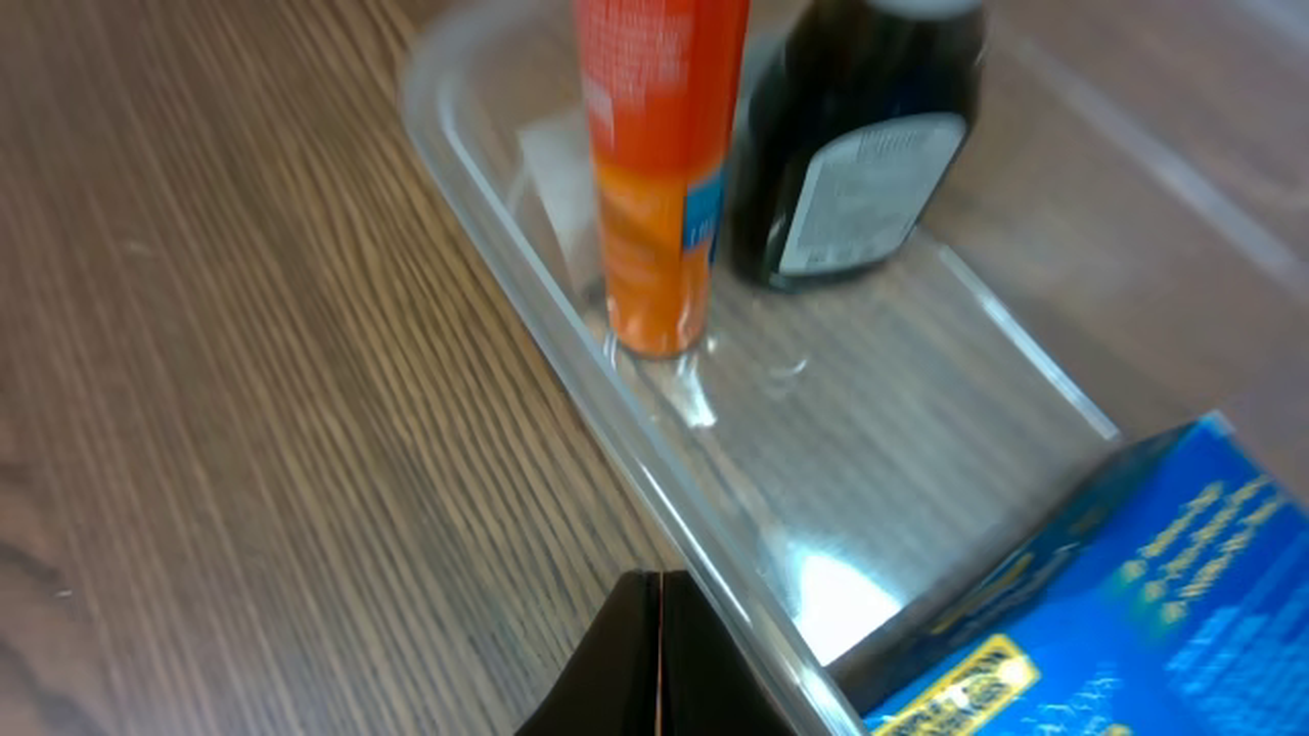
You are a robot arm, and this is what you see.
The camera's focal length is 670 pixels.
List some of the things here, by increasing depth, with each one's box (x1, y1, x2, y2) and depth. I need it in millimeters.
1. blue box: [865, 415, 1309, 736]; 132 mm
2. dark bottle: [730, 0, 986, 288]; 137 mm
3. clear plastic bin: [403, 0, 1307, 734]; 181 mm

